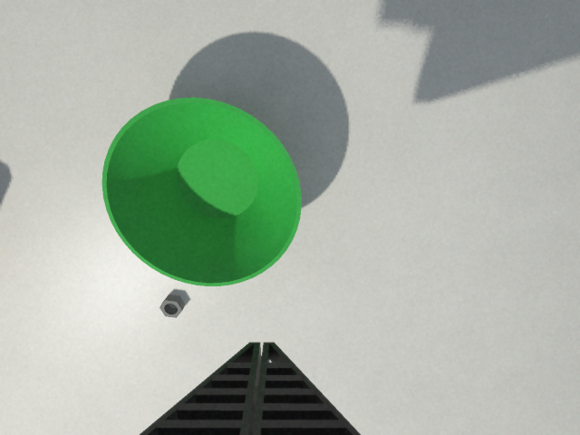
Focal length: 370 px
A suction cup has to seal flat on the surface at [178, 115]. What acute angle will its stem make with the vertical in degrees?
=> 59
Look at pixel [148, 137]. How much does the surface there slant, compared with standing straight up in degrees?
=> 32
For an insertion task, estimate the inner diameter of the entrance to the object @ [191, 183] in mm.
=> 91
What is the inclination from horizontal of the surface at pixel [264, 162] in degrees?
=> 54
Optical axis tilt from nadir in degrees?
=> 23
